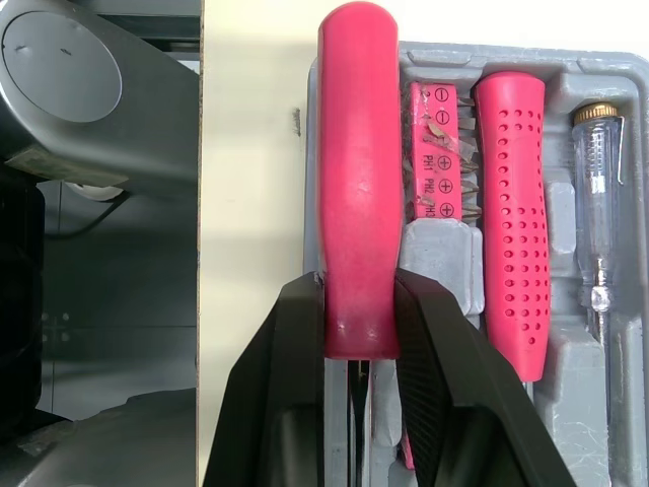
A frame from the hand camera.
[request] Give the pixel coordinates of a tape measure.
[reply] The camera can't see the tape measure from here.
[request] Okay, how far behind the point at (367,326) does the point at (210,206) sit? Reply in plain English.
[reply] The range offset of the point at (210,206) beyond the point at (367,326) is 5.7 centimetres.
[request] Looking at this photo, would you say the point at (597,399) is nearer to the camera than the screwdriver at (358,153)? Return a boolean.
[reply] False
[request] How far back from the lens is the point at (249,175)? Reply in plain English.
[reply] The camera sees the point at (249,175) at a depth of 14.4 centimetres.
